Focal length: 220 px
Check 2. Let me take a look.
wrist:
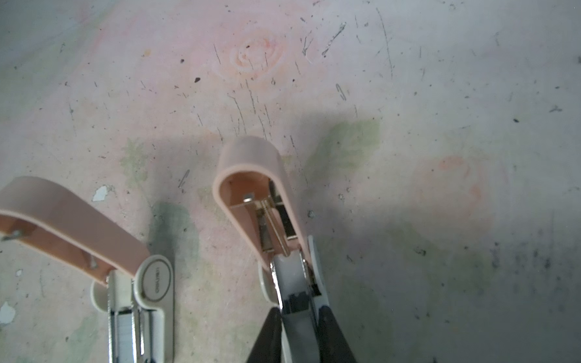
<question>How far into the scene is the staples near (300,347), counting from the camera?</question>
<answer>~8.2 centimetres.</answer>
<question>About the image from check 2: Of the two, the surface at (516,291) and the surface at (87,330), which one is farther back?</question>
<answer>The surface at (87,330).</answer>
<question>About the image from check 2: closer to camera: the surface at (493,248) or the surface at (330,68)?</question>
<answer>The surface at (493,248).</answer>
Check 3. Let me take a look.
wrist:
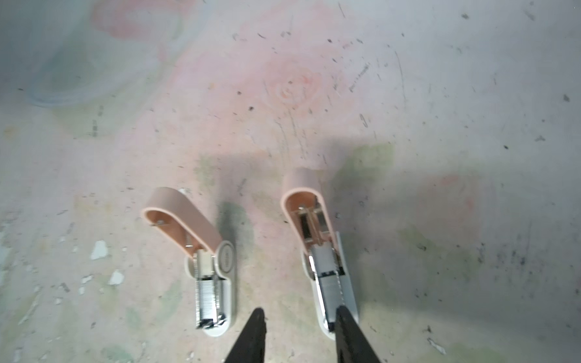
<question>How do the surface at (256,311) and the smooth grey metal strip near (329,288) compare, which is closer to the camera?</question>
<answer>The surface at (256,311).</answer>
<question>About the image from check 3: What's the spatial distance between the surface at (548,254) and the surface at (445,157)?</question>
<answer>~8.0 centimetres.</answer>
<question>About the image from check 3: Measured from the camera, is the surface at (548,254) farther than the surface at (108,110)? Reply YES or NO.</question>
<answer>NO.</answer>
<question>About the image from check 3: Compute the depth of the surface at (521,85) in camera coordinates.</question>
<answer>~15.5 centimetres.</answer>
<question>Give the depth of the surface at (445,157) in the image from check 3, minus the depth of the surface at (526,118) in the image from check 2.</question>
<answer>3.9 centimetres.</answer>
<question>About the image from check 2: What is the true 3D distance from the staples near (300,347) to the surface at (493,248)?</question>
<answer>~10.6 centimetres.</answer>
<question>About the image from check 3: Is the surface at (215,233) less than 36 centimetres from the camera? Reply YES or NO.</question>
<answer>YES.</answer>
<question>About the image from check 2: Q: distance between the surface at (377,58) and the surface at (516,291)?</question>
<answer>~14.1 centimetres.</answer>
